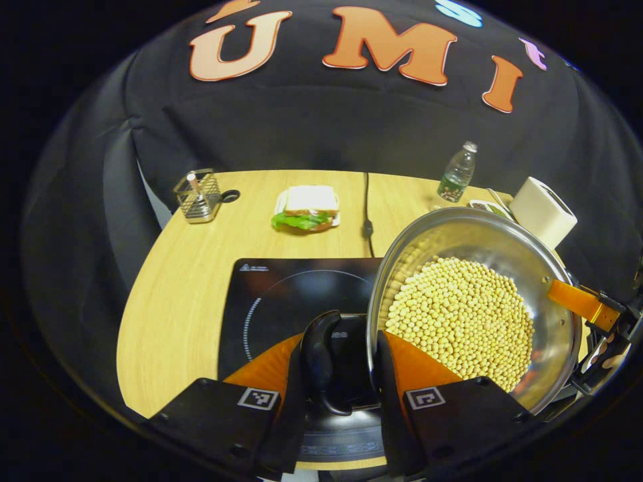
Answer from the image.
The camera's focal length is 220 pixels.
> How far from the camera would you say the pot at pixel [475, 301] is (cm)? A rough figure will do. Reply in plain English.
17cm or so.
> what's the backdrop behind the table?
black fabric with colourful letters
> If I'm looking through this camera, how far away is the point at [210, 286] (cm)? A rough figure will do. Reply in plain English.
Around 27cm.
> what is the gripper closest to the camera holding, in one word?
pot
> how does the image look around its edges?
it's dark and curved at the edges, like a fisheye shot.
